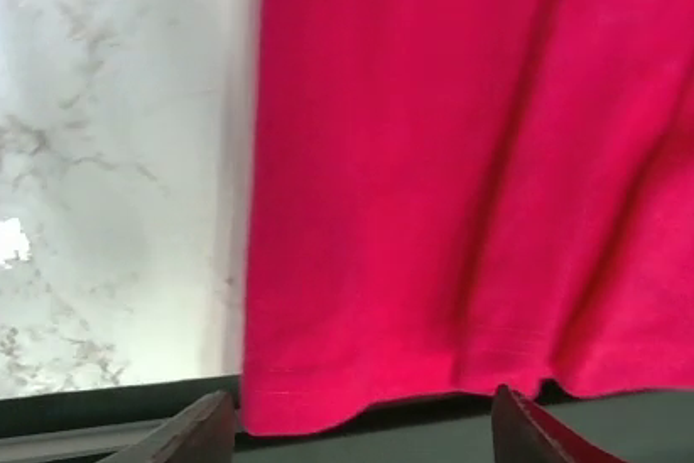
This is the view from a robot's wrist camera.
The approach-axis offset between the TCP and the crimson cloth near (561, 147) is 7.9 centimetres.
